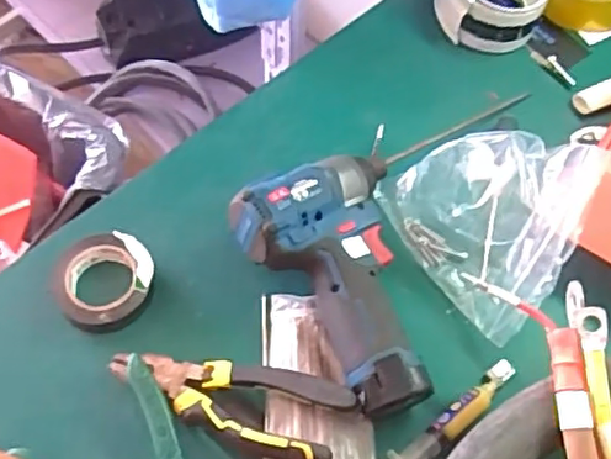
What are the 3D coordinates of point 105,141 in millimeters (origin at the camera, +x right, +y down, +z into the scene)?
(-269, -118, 1013)

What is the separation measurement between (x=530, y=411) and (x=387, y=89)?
33.6cm

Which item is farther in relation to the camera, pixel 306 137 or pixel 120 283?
pixel 306 137

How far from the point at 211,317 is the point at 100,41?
120.9 centimetres

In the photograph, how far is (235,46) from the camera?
1627mm

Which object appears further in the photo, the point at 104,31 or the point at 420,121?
the point at 104,31

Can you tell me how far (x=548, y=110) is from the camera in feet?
2.196

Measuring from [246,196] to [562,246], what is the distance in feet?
0.740

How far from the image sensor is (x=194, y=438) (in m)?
0.499

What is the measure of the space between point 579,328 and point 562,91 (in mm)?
288

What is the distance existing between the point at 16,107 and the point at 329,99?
590 millimetres

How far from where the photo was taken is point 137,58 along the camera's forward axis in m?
1.558

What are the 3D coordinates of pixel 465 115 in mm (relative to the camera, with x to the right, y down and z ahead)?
(141, -101, 675)

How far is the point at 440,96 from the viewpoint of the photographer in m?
0.682

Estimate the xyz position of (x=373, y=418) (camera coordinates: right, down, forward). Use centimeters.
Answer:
(4.7, 13.0, 52.4)

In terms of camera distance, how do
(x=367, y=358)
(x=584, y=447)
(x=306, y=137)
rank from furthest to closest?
(x=306, y=137), (x=367, y=358), (x=584, y=447)

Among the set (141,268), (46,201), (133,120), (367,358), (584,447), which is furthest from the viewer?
(133,120)

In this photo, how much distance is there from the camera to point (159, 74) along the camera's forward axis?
1521 millimetres

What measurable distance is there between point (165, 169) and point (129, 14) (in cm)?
102.2

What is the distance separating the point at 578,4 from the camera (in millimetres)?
710

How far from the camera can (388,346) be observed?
49.7 centimetres

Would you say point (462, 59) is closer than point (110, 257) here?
No

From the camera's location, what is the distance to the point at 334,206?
1.795ft
